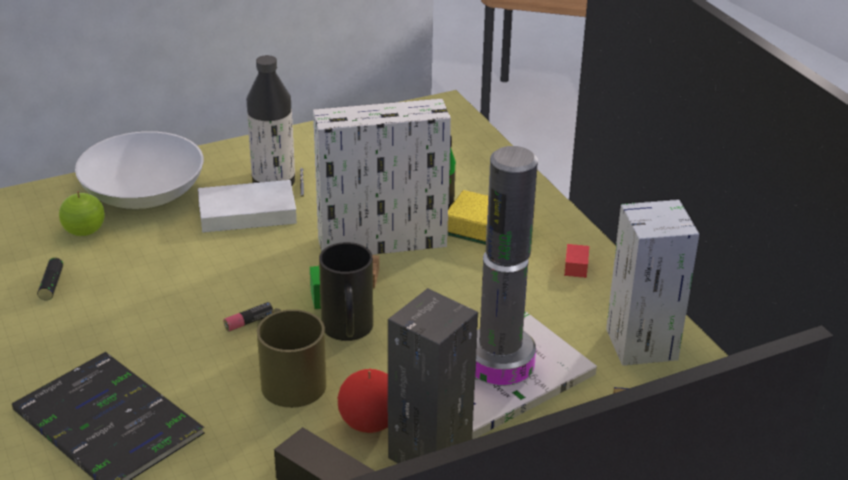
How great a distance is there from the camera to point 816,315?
6.201 feet

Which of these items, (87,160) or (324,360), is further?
(87,160)

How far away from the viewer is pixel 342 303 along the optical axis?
5.372 ft

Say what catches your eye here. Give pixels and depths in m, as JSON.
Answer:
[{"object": "battery", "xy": [247, 316], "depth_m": 1.686}, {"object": "block", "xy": [576, 260], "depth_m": 1.784}]

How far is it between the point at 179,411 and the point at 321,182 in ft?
1.24

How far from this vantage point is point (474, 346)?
1417 mm

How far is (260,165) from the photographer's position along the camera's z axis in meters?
1.93

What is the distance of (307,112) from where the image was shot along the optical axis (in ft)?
7.44

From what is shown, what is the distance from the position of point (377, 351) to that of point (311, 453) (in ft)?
0.80

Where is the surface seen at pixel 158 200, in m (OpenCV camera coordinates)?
(-0.382, -0.057, 1.871)

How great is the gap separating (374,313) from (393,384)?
300mm

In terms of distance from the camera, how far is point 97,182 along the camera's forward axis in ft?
6.38

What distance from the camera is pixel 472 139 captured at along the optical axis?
2.09 m

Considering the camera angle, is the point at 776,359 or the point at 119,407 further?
the point at 119,407

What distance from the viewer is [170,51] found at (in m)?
2.09

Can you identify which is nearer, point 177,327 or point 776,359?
point 776,359

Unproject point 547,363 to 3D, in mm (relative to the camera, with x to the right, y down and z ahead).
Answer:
(154, 154, 1620)

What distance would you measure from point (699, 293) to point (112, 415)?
1.04 meters
